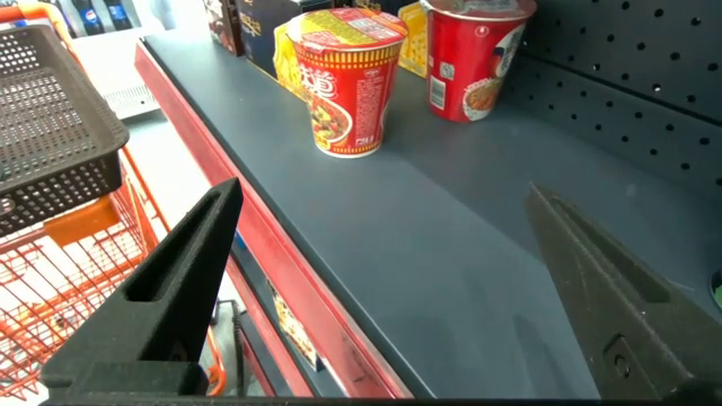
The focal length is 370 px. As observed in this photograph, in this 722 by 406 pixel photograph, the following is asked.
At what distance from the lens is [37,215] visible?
1.494 feet

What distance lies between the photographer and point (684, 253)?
0.283 metres

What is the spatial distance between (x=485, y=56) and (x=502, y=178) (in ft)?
0.392

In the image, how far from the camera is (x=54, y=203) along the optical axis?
1.506ft

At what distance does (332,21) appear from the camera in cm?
31.6

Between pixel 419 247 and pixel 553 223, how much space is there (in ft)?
0.615

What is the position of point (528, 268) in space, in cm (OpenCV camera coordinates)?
(12.4, 5.0, 27.4)

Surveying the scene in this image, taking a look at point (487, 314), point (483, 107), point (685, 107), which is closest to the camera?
point (487, 314)

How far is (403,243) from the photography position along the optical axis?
292 millimetres

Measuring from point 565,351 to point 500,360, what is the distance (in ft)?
0.141

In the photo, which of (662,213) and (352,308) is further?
(662,213)

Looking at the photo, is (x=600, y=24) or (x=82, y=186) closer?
(x=600, y=24)

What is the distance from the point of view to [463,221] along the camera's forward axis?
1.010 ft

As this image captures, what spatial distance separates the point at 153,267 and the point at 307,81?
0.267 meters

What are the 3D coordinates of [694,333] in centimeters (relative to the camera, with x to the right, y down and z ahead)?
(6.2, 2.5, 6.9)

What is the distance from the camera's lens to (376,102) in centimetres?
33.5

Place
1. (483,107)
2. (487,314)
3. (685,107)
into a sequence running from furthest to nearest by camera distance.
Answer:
1. (483,107)
2. (685,107)
3. (487,314)

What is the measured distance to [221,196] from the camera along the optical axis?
0.107 m

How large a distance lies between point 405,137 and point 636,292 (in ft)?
1.076

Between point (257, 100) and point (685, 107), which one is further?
point (257, 100)

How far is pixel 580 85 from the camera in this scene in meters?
0.370

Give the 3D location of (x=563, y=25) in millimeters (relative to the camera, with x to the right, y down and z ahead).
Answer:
(198, -173, 361)

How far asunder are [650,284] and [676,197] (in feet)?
1.083
